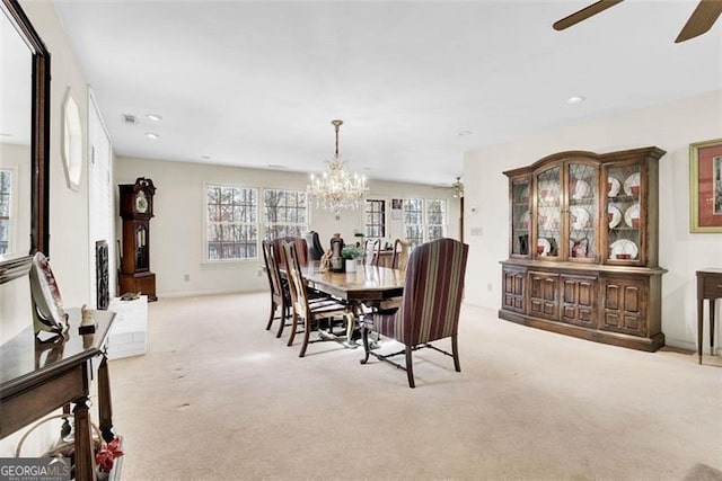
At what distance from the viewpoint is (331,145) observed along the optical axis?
534cm

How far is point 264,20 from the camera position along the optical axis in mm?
2188

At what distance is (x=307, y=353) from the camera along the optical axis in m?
3.38

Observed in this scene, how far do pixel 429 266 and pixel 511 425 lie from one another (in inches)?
43.4

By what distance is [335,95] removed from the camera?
335 cm

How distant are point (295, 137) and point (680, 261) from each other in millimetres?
4584

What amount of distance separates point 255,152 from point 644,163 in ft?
16.7

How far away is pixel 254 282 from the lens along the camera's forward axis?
7227mm

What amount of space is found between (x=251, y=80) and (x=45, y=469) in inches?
112

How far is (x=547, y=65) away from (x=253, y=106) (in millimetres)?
2726

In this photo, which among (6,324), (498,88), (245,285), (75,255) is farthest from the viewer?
(245,285)

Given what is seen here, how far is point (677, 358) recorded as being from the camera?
3.21m

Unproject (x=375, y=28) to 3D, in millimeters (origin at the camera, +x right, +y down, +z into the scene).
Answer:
(90, -1360, 2268)

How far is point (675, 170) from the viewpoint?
3.50 meters

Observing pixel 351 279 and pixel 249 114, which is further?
pixel 249 114

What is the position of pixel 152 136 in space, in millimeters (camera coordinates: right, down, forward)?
(-2805, -1399, 4766)

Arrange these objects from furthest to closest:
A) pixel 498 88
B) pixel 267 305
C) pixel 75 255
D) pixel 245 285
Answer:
pixel 245 285, pixel 267 305, pixel 498 88, pixel 75 255

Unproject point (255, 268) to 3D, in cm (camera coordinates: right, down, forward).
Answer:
(-216, 58, 725)

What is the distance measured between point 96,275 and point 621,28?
477 centimetres

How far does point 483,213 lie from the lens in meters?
5.34

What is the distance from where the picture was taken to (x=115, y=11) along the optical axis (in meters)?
2.10

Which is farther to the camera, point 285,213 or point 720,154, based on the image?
point 285,213
